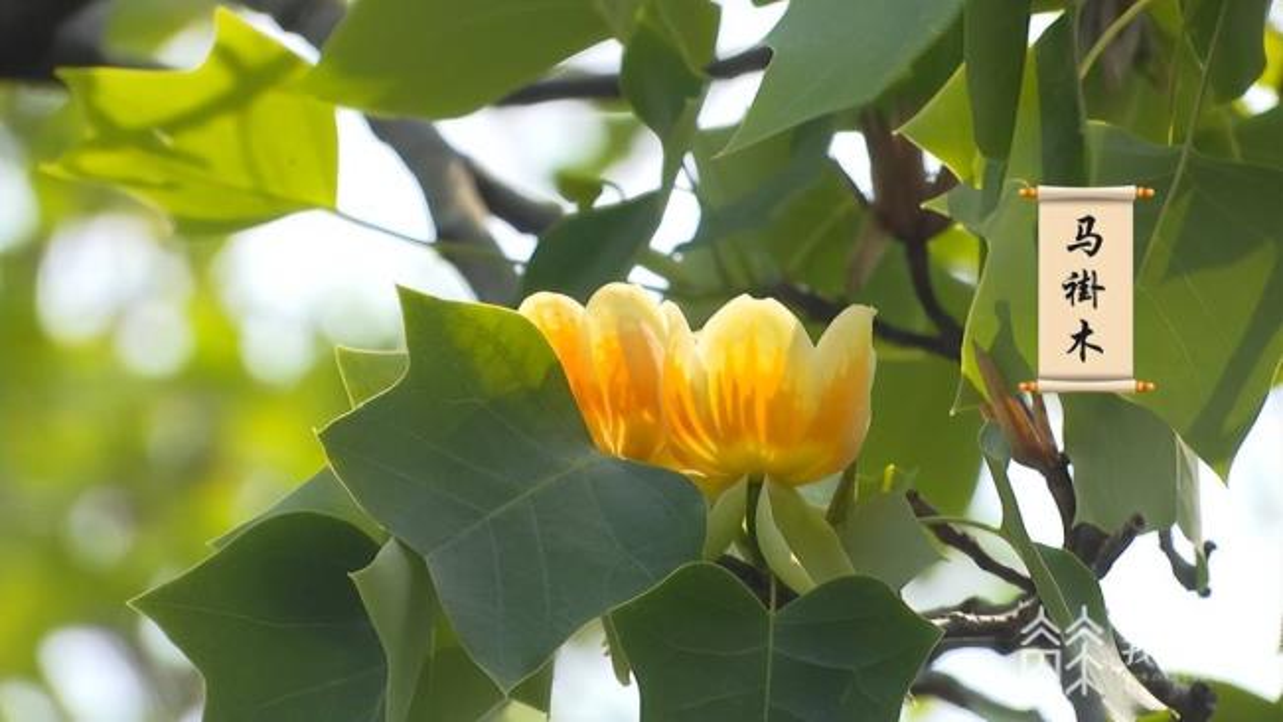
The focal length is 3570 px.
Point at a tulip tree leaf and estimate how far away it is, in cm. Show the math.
Position in the image: (508, 488)
Edge pixels: (401, 294), (606, 610)
Apparent size = sqrt((606 - 401)^2 + (610 - 294)^2) = 377 px
Physical size ≈ 7.9 cm
Depth = focal length * physical size / apparent size = 3570 * 7.9 / 377 = 74.8 cm
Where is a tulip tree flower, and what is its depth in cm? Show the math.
Position in the image: (715, 383)
Edge pixels: (522, 312), (865, 415)
Apparent size = sqrt((865 - 522)^2 + (415 - 312)^2) = 358 px
Physical size ≈ 8.0 cm
Depth = focal length * physical size / apparent size = 3570 * 8.0 / 358 = 79.8 cm
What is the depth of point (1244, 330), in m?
0.80
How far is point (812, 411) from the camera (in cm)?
79.9
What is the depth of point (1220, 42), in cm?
83.7
